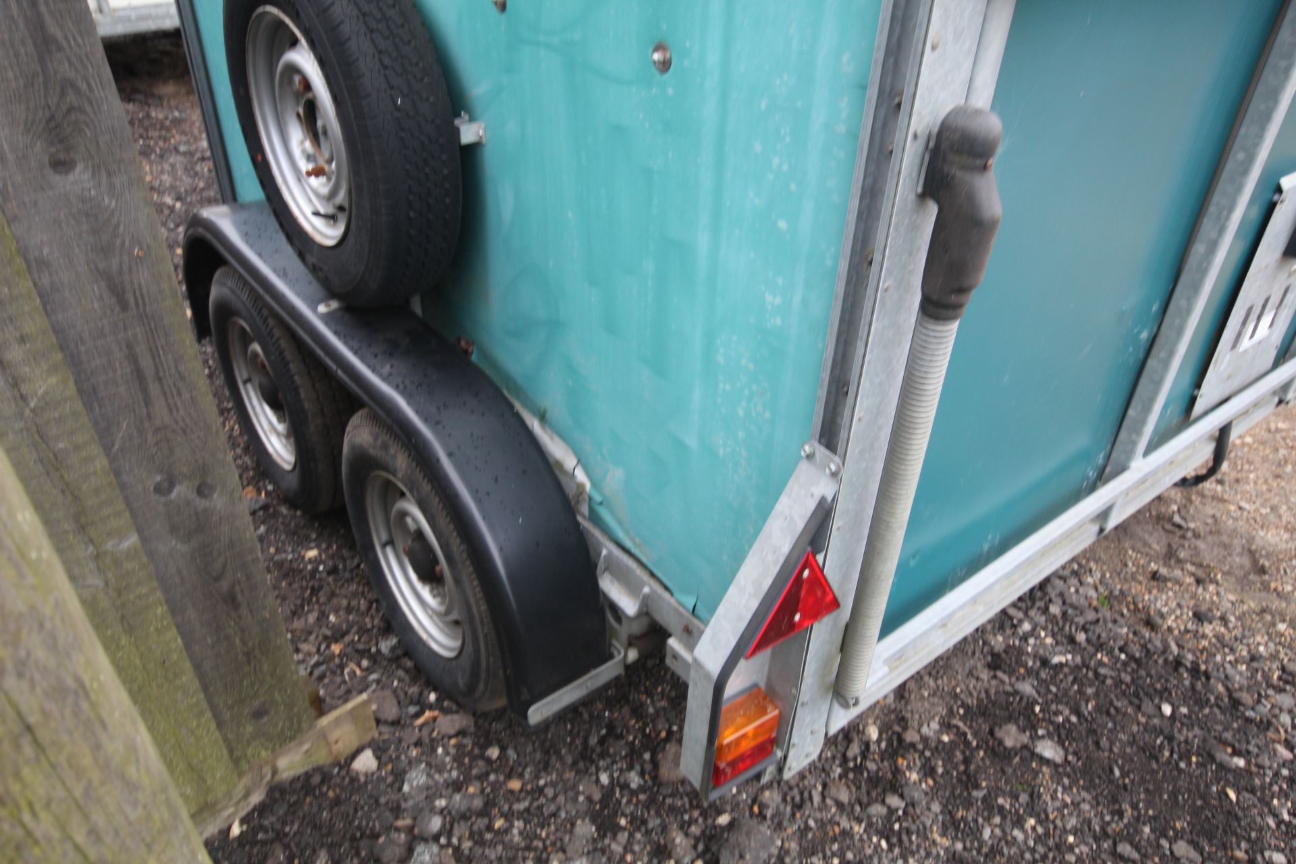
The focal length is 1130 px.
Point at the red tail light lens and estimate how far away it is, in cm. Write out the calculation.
Position in the image: (797, 605)
Edges: (749, 657), (822, 569)
Size in pixels = √((822 - 749)² + (657 - 569)²) = 114 px
Actual size ≈ 14.2 cm
Depth = focal length × actual size / size in pixels = 1130 × 14.2 / 114 = 140.8 cm
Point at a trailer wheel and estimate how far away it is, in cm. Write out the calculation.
Position in the image: (420, 566)
Edges: (356, 416), (485, 709)
Size in pixels = √((485 - 356)² + (709 - 416)²) = 320 px
Actual size ≈ 57.8 cm
Depth = focal length × actual size / size in pixels = 1130 × 57.8 / 320 = 204.1 cm
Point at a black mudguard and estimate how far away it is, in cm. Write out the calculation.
Position in the image: (445, 445)
Edges: (239, 208), (608, 655)
Size in pixels = √((608 - 239)² + (655 - 208)²) = 580 px
Actual size ≈ 91.8 cm
Depth = focal length × actual size / size in pixels = 1130 × 91.8 / 580 = 178.9 cm
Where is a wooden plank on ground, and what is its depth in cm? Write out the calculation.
Position in the image: (295, 761)
Edges: (198, 827), (372, 709)
Size in pixels = √((372 - 198)² + (827 - 709)²) = 210 px
Actual size ≈ 36.5 cm
Depth = focal length × actual size / size in pixels = 1130 × 36.5 / 210 = 196.4 cm
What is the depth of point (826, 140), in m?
1.177
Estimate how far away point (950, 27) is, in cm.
107.5
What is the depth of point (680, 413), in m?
1.511
